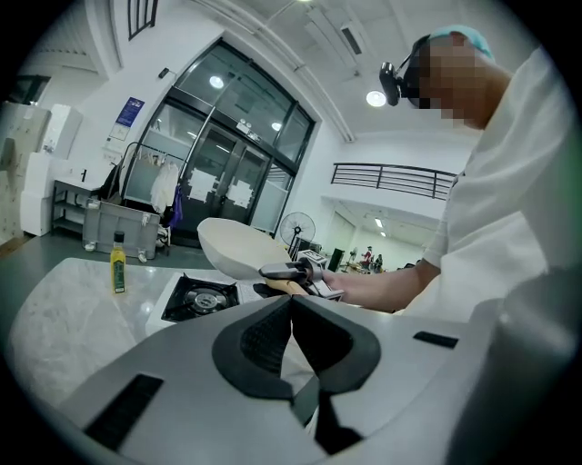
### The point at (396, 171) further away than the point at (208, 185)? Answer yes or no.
Yes

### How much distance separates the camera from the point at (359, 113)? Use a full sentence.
In camera coordinates, the point at (359, 113) has a depth of 3.03 meters.

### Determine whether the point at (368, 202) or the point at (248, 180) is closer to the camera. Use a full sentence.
Checking the point at (368, 202) against the point at (248, 180), the one with less depth is the point at (248, 180).

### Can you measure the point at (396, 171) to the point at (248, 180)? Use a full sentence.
The straight-line distance between the point at (396, 171) and the point at (248, 180) is 3.90 meters.

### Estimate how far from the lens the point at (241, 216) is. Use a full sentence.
The distance between the lens and the point at (241, 216) is 3.04 meters.

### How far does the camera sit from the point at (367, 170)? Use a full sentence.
The image puts the point at (367, 170) at a depth of 3.59 meters.

